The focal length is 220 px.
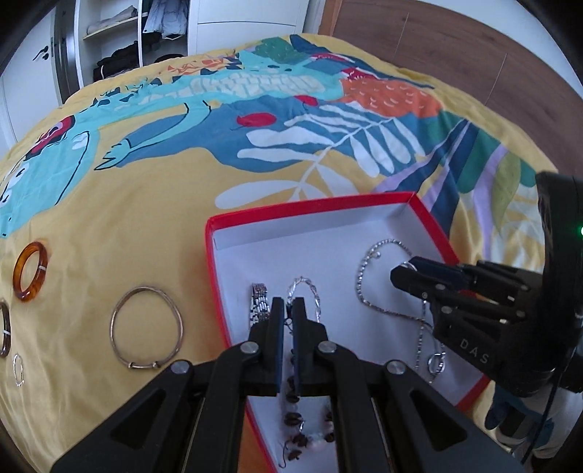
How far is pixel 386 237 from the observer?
0.703ft

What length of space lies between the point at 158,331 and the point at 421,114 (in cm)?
55.1

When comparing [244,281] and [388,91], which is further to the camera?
[388,91]

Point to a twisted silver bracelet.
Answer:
(305,294)

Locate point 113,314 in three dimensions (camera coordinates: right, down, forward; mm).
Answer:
(-145, 57, 137)

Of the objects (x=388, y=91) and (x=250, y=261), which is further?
(x=388, y=91)

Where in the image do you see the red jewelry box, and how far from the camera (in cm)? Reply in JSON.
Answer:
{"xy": [305, 210], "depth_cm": 17.7}

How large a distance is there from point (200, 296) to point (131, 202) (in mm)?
135

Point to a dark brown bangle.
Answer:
[6, 333]

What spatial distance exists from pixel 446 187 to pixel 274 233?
0.271 metres

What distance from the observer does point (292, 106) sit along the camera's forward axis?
0.345 metres

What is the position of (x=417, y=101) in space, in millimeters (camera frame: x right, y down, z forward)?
(286, -319, 358)

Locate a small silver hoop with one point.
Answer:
(18,369)

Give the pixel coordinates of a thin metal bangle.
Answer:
(146,328)

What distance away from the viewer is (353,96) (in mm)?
422

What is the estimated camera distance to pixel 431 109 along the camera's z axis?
13.42 inches

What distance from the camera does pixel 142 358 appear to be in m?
0.125

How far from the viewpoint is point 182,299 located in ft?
0.506

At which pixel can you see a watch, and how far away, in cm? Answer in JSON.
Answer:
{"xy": [258, 306], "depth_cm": 15.9}

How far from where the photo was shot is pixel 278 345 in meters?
0.080

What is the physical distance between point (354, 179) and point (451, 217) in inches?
5.74

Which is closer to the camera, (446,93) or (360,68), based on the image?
(446,93)

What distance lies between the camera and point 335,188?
23.9cm
